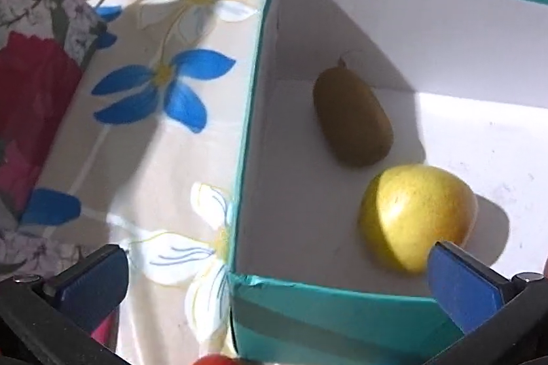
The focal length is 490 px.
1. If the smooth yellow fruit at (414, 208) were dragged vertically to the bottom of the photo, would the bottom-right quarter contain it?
Yes
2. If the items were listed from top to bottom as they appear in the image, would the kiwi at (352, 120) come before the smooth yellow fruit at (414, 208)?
Yes
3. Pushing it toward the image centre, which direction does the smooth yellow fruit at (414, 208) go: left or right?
Left
